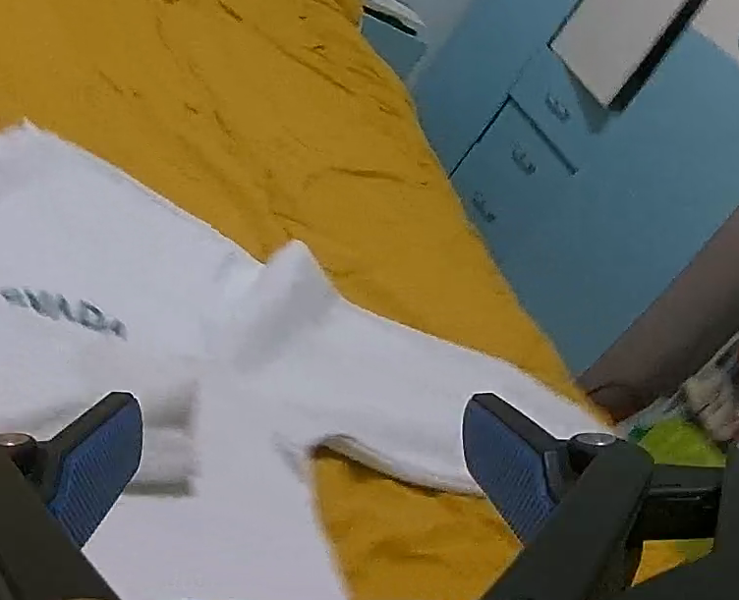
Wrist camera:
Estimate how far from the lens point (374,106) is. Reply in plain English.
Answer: 1.014 meters, roughly.
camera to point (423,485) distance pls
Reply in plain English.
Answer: 0.470 meters, roughly.
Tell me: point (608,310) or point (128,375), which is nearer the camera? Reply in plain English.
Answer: Point (128,375) sits closer.
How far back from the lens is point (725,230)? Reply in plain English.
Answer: Roughly 1.423 meters.
